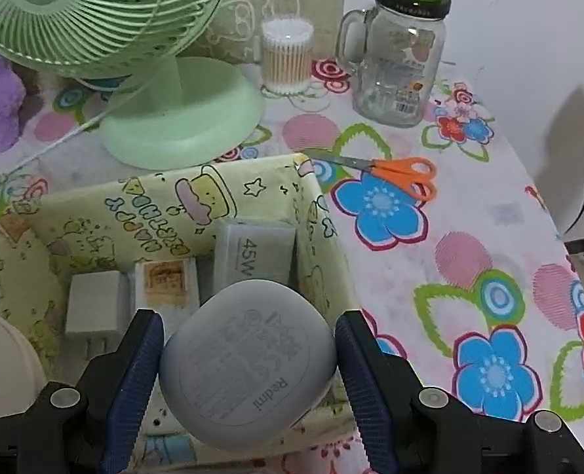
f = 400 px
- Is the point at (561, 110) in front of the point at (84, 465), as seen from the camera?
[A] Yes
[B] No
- [B] No
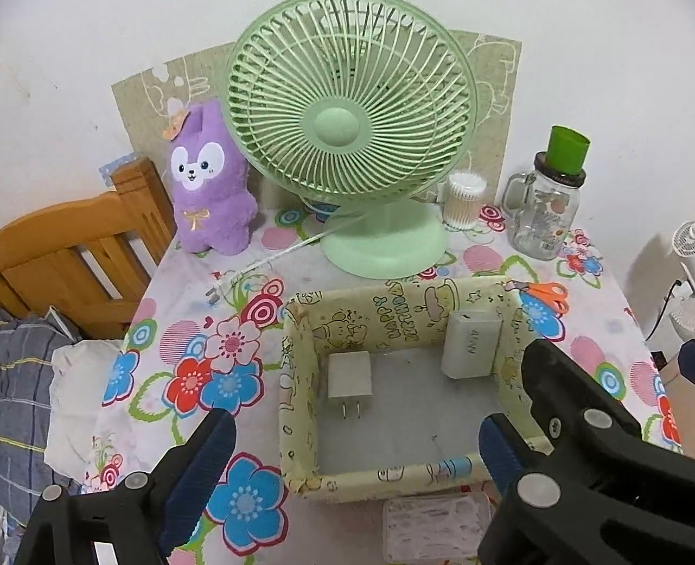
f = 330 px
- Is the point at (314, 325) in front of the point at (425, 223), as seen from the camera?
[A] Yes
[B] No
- [A] Yes
